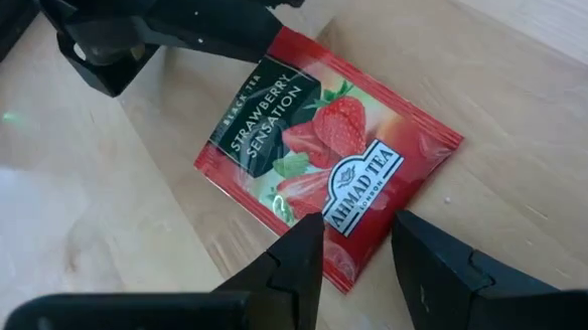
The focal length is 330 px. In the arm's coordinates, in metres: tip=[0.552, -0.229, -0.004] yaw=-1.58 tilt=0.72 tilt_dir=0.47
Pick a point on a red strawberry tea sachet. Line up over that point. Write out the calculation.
Red strawberry tea sachet: at (327, 164)
Spot straight below the gripper: (355, 219)
Offset right in the picture ≈ -0.002 m
Offset up in the picture ≈ 0.015 m
Picture right, in the arm's axes = (cos(yaw), sin(yaw)) = (cos(-1.58), sin(-1.58)) = (-0.009, -1.000)
Picture up, in the arm's axes = (-sin(yaw), cos(yaw)) = (1.000, -0.009)
Move = offset right * picture right + offset up * picture up = -0.002 * (-0.009, -1.000) + 0.015 * (1.000, -0.009) = (0.015, 0.002) m
Goal = tip + move = (0.552, -0.229) + (0.015, 0.002) = (0.567, -0.227) m
Distance to move = sqrt(0.015^2 + 0.002^2) = 0.015 m
Lined up before the move (within 0.02 m)? 0.015 < 0.02, so yes
